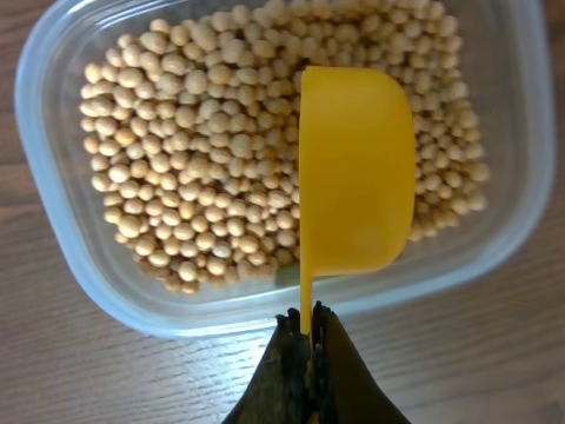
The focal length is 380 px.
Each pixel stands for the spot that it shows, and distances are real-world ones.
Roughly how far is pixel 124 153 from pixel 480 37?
0.128 m

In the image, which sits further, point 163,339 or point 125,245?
point 163,339

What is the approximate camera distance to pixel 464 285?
203 mm

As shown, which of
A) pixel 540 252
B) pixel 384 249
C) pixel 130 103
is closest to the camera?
pixel 384 249

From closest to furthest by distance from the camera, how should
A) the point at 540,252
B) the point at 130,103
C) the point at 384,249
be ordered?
the point at 384,249
the point at 130,103
the point at 540,252

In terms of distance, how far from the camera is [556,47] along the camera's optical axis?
6.98 inches

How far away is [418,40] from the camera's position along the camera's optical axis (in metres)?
0.139

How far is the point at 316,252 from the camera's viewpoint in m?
0.096

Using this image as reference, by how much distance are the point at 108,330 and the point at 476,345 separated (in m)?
0.204

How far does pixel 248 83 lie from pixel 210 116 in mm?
18

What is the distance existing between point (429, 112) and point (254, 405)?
0.420ft

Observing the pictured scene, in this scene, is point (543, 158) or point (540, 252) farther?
point (540, 252)

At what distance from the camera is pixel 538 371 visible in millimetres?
212

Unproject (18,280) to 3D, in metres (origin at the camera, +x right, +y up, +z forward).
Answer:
(-0.140, -0.037, 0.207)

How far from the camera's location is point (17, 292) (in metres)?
0.209

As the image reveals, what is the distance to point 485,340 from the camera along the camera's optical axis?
0.686ft

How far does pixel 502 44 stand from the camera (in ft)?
0.386

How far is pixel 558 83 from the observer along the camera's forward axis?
18.1 centimetres

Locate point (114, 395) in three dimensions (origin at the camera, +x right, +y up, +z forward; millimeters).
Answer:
(-95, -104, 221)

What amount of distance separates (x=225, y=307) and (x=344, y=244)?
0.060 m

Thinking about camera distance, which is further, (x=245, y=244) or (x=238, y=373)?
(x=238, y=373)

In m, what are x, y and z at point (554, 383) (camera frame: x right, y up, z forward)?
(0.158, -0.099, 0.214)

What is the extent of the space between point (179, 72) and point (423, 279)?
0.354 ft
